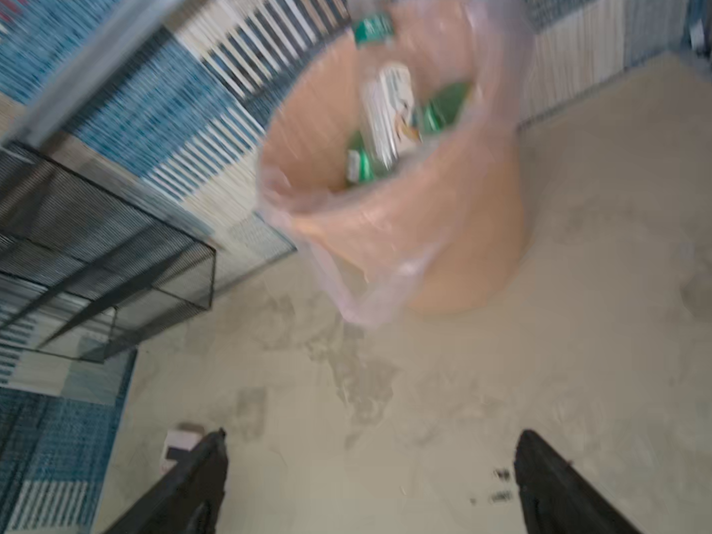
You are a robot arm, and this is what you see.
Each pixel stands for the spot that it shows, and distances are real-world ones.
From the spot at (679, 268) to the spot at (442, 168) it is 286mm.
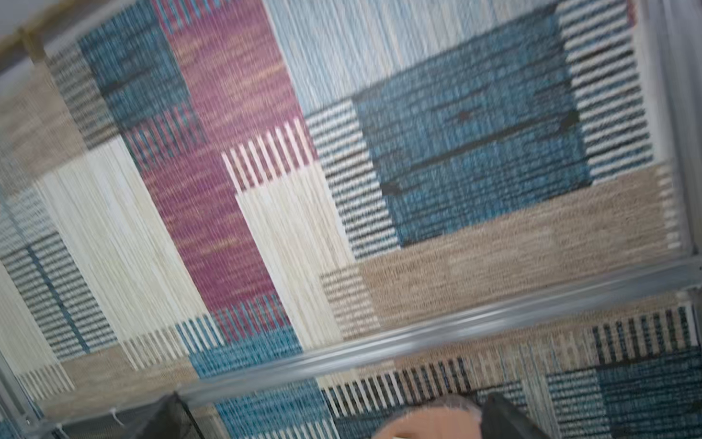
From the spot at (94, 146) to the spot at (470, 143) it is 565mm.
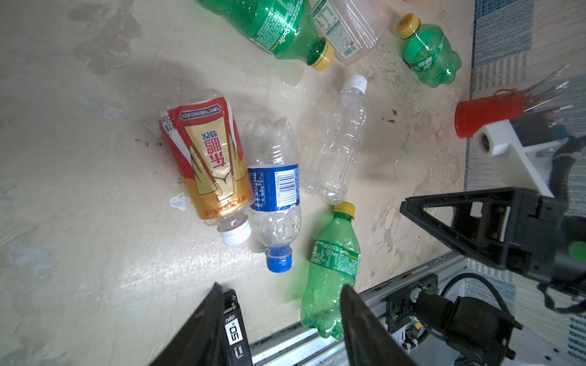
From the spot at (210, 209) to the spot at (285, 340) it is 228mm.
